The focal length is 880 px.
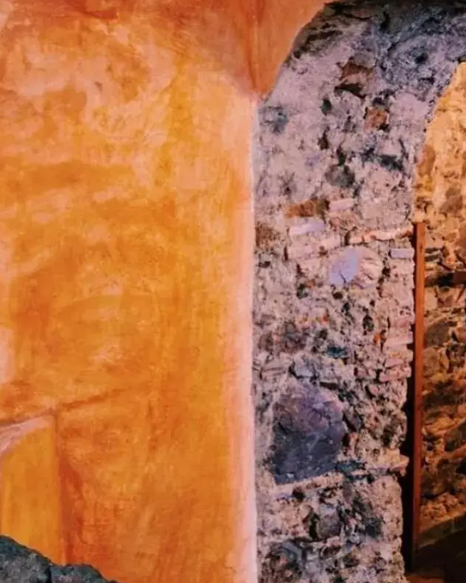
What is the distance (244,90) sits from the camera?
3.03 metres

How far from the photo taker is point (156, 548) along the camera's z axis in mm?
2836

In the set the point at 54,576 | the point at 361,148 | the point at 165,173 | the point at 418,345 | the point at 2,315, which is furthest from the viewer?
the point at 418,345

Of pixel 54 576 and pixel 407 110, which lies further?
pixel 407 110

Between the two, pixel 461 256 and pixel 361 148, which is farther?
pixel 461 256

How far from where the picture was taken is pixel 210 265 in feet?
9.75

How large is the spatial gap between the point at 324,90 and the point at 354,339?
0.92 m

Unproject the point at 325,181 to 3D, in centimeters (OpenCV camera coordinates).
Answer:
(33, -39, 325)

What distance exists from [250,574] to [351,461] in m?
0.60

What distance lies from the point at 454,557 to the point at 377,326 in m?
3.50

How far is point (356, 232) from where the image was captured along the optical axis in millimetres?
3367

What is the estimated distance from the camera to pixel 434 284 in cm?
620

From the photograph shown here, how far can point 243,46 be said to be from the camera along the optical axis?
302cm

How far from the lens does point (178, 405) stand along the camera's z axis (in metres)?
2.88

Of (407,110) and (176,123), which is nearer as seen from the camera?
(176,123)

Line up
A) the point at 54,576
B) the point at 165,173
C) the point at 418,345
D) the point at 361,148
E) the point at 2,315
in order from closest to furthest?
1. the point at 54,576
2. the point at 2,315
3. the point at 165,173
4. the point at 361,148
5. the point at 418,345

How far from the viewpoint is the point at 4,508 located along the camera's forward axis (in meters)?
2.31

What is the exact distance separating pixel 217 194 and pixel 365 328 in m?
0.85

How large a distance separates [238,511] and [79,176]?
134 cm

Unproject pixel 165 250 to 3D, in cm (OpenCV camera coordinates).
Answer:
(-22, -13, 282)

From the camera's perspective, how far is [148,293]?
2.77 m

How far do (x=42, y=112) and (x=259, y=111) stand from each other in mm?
883

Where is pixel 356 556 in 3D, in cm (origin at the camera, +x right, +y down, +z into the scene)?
(49, 105, 343)
